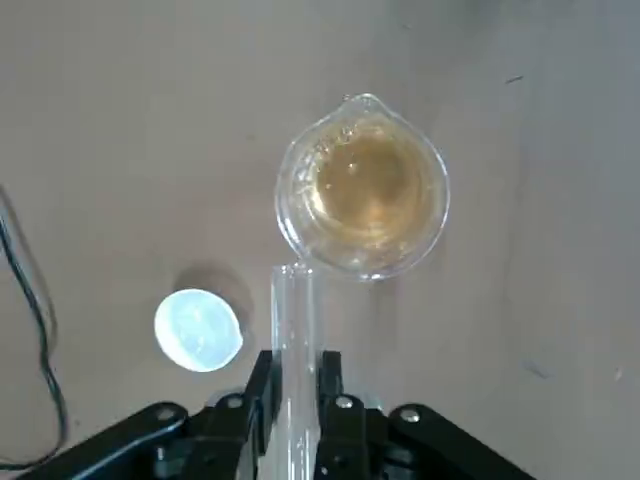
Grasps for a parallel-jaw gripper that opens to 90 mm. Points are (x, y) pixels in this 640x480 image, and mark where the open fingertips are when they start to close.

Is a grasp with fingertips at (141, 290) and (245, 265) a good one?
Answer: No

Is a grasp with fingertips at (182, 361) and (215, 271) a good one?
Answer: Yes

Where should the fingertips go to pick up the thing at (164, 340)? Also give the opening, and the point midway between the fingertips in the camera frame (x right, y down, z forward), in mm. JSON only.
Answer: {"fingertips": [[162, 284], [247, 358]], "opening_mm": 89, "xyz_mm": [-91, 60, 304]}

